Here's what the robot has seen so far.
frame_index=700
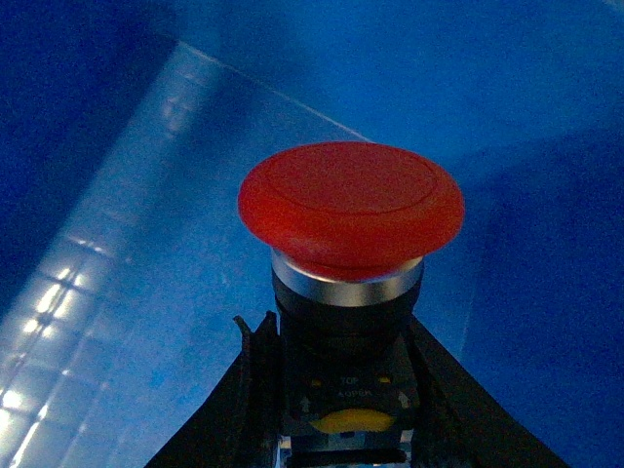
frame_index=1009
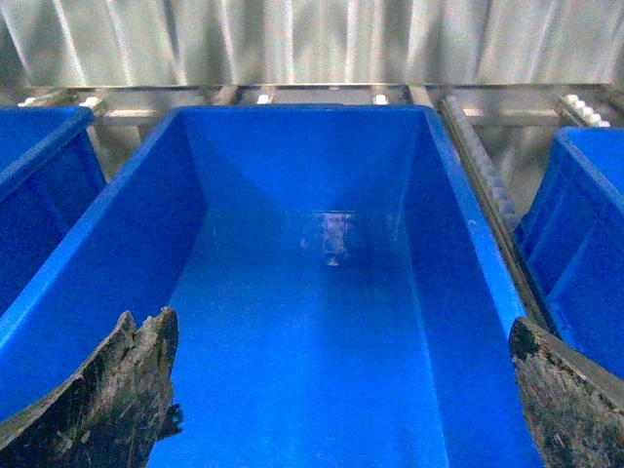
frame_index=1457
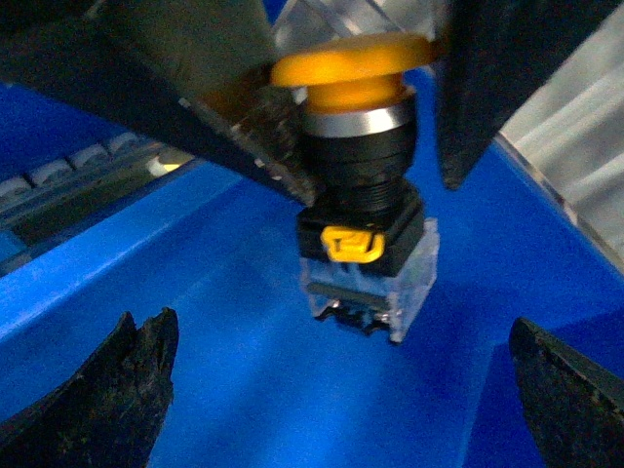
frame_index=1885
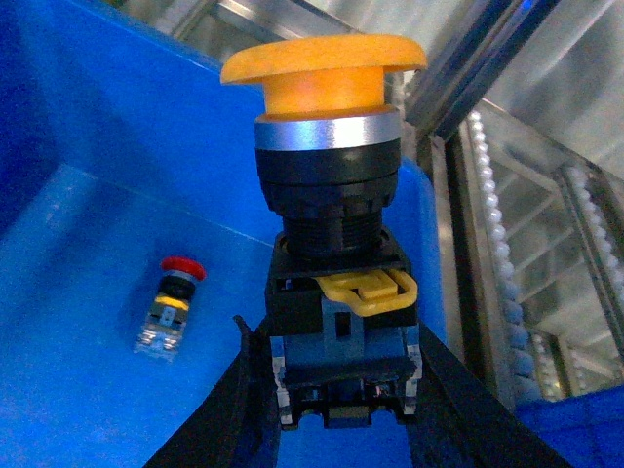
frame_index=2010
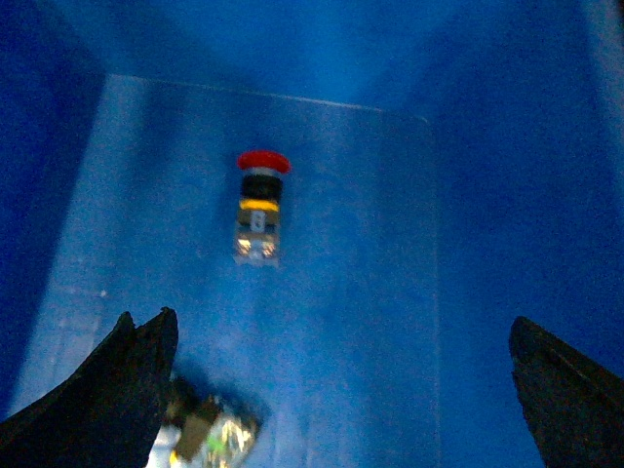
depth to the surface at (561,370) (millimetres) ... 82
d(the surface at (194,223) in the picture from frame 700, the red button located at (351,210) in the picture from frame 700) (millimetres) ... 205
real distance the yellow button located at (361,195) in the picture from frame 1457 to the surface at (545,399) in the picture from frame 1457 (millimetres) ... 62
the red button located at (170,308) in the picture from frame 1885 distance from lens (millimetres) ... 315
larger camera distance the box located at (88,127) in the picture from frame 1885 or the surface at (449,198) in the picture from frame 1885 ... surface at (449,198) in the picture from frame 1885
